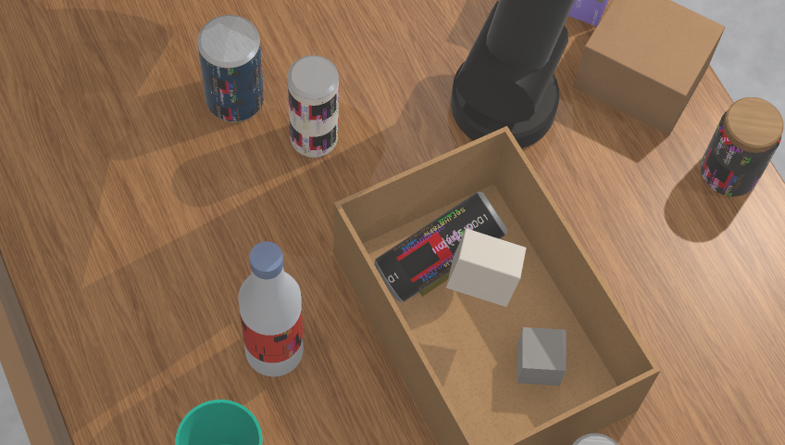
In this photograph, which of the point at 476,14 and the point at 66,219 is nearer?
the point at 66,219

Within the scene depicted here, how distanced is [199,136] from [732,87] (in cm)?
130.9

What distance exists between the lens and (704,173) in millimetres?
1643

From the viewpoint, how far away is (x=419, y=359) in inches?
56.25

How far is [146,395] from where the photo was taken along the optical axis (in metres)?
1.521

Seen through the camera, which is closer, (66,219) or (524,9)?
(524,9)

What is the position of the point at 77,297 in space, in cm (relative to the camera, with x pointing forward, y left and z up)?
(156.6, 33.2, -7.8)

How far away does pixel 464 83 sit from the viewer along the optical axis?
5.209 feet

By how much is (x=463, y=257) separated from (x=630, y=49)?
34.4cm

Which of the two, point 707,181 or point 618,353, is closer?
point 618,353

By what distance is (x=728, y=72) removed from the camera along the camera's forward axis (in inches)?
105.36

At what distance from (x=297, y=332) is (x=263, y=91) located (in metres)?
0.323

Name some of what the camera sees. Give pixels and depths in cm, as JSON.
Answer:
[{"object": "can", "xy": [231, 68], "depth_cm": 156.0}, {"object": "bottle", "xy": [270, 313], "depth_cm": 140.0}]

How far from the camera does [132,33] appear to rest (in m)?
1.711

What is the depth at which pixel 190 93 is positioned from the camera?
168.0 cm

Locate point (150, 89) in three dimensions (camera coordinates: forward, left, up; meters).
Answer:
(1.680, 0.273, 0.150)

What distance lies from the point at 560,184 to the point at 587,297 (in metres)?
0.178

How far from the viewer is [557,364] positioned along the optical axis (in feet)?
4.932
